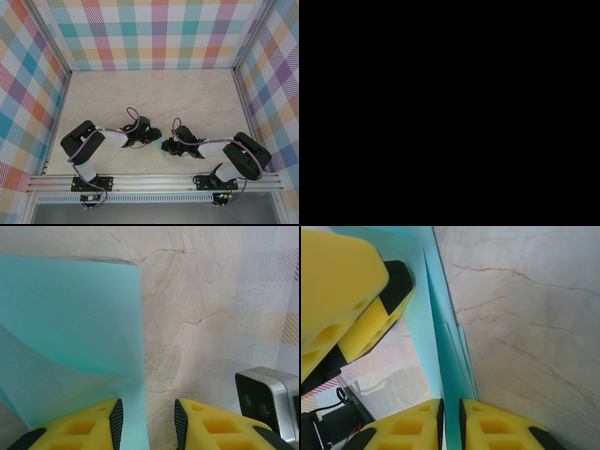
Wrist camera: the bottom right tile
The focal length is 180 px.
How far off is the paper located at column 443, row 352 from whoever took this picture? Answer in inches.
Answer:
3.6
What's the range from the camera to the spot at column 528, row 399? Answer in inches.
Answer:
2.6
How far is the spot at column 382, row 416 away from the paper located at column 443, row 352? Answer in inches.
Answer:
8.2
Estimate how far from the lens the spot at column 511, row 401 is. Answer in inches.
Answer:
2.8
How far away does the spot at column 507, row 413 sit from the point where this was shot? Answer in inches.
Answer:
2.8
